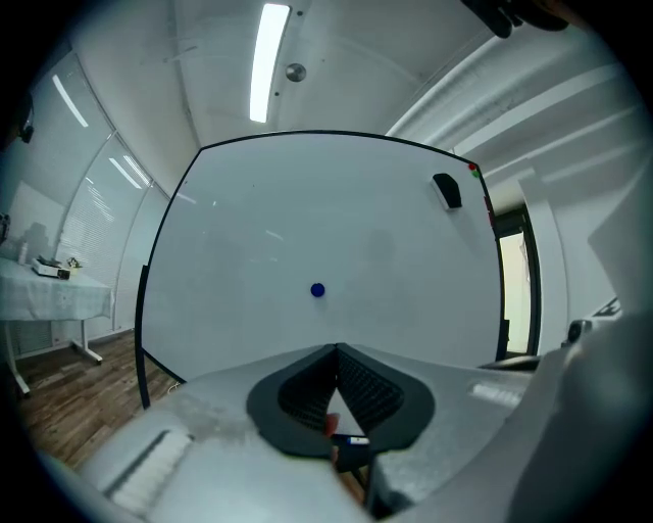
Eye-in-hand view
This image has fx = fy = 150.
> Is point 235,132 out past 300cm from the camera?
No.
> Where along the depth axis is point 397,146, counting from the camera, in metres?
0.42m.
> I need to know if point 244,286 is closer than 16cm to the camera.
No.
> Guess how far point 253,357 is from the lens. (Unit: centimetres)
30cm.
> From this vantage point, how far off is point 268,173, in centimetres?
41cm.
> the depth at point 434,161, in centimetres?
40cm.
